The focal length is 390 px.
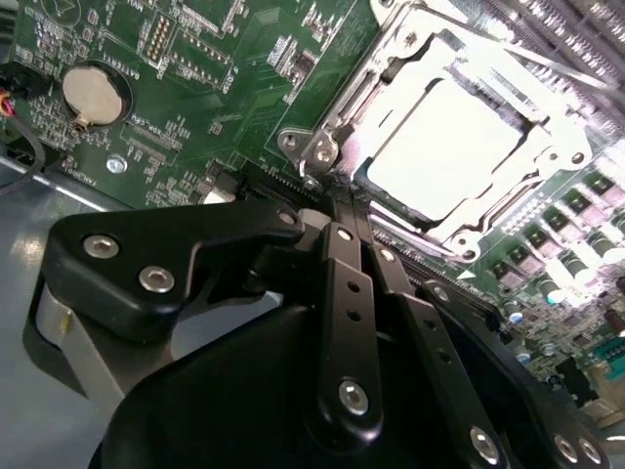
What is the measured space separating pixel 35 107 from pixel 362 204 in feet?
0.42

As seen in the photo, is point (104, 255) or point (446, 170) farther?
point (446, 170)

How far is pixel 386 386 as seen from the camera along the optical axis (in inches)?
3.05

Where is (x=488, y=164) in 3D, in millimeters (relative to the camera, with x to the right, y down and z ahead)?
(65, -25, 141)

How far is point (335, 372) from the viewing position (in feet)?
0.21

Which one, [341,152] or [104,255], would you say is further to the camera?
[341,152]

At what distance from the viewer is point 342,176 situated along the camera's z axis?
146 millimetres

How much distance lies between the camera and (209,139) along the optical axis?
14.6 centimetres

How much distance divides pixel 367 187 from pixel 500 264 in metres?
0.08

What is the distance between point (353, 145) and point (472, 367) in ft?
0.27

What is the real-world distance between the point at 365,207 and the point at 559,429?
0.304 feet

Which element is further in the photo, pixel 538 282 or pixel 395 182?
pixel 538 282

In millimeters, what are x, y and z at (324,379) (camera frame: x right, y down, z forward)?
(2, 24, 63)

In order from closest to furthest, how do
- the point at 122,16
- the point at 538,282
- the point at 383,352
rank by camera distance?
the point at 383,352 < the point at 122,16 < the point at 538,282

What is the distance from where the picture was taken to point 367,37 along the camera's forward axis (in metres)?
0.12

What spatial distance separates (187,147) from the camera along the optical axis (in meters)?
0.15

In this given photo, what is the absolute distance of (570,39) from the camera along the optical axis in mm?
122

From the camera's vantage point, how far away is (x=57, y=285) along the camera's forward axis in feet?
0.23

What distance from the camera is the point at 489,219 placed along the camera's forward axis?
0.518 ft

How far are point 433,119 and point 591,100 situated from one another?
56 mm

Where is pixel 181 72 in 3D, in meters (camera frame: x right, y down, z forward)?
(-0.045, -0.055, 0.133)

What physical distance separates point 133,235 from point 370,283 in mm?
56

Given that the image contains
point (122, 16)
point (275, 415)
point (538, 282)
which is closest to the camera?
point (275, 415)
